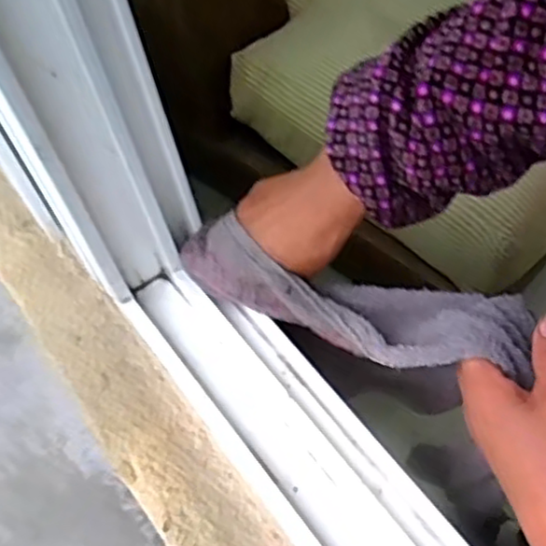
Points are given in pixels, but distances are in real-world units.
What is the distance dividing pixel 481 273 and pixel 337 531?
2.810 ft

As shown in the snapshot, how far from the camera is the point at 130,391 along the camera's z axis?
513mm

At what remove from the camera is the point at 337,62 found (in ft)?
4.381

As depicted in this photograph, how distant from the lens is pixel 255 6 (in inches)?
54.91

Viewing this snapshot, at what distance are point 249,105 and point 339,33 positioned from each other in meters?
0.225

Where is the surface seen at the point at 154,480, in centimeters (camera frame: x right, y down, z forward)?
(-7.9, 14.0, 47.2)

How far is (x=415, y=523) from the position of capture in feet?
1.326

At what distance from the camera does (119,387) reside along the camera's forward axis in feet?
1.697

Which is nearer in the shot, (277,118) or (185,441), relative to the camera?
(185,441)

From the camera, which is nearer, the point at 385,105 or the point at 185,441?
the point at 385,105

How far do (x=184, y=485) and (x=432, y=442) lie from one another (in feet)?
0.870

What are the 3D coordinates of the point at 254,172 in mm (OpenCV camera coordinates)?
(-36, -217, 1545)

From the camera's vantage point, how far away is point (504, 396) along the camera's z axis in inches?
13.66

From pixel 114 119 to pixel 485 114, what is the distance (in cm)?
21.3

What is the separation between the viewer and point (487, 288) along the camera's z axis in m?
1.204

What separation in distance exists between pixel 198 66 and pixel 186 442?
41.44 inches

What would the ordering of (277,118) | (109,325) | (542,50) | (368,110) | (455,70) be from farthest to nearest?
(277,118) → (109,325) → (368,110) → (455,70) → (542,50)

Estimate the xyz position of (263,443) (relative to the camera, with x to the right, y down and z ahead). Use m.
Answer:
(-0.006, 0.111, 0.448)

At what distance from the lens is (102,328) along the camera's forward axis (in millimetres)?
548

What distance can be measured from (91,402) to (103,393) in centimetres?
1.0

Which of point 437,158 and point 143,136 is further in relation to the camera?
point 143,136

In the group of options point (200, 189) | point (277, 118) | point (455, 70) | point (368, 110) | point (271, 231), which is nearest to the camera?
point (455, 70)

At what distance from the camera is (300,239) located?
1.408 ft
